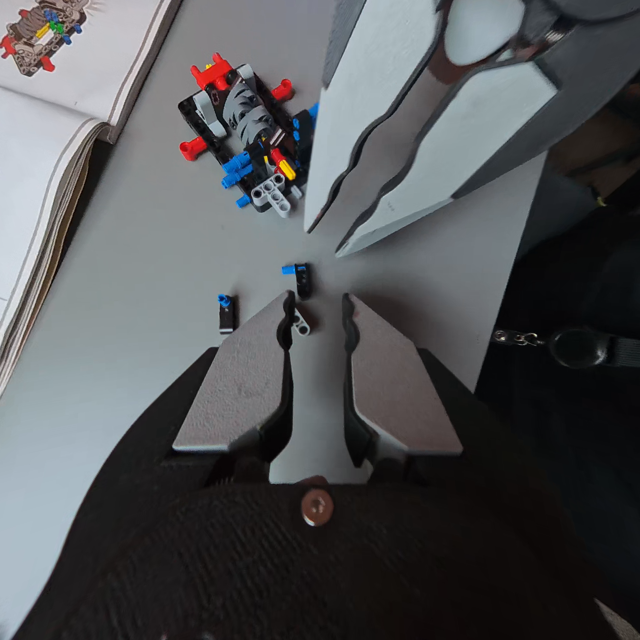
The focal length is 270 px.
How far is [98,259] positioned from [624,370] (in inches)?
13.16

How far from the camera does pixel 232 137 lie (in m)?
0.18

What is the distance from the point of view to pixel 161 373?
0.527ft

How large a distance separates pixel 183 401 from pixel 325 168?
0.11 meters

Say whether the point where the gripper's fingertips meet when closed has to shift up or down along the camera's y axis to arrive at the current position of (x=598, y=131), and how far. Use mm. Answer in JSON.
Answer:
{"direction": "up", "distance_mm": 666}

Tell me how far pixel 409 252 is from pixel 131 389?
192mm

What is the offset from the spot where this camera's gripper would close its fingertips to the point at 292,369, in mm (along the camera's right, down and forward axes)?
(-16, 45, 12)

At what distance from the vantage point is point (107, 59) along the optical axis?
7.19 inches

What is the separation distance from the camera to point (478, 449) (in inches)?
2.49

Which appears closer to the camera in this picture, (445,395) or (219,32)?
(445,395)

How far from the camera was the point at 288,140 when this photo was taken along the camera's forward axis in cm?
17.3

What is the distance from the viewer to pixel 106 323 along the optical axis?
16.3 centimetres

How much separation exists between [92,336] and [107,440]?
0.06 meters

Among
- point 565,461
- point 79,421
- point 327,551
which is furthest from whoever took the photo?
point 565,461

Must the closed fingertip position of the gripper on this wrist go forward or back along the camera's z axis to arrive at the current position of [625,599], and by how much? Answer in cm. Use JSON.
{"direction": "forward", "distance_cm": 2.5}

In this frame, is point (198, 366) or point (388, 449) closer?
point (388, 449)

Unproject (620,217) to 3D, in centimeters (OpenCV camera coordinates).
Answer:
(26.6, -9.0, 23.8)

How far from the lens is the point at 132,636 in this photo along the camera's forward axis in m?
0.04

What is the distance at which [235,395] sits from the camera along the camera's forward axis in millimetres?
76

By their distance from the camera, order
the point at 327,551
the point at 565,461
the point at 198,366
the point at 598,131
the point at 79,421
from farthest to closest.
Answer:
the point at 598,131
the point at 565,461
the point at 79,421
the point at 198,366
the point at 327,551

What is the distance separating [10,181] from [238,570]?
9.65 inches

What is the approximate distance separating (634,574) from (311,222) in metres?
0.29

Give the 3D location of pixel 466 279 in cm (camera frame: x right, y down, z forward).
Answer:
(9.6, -2.6, 17.7)

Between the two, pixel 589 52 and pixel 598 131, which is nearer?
pixel 589 52

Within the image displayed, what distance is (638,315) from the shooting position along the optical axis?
0.559ft

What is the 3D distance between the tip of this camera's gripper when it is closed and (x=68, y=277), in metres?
0.16

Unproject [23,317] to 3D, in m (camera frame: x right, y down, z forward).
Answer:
(-0.174, -0.001, 0.157)
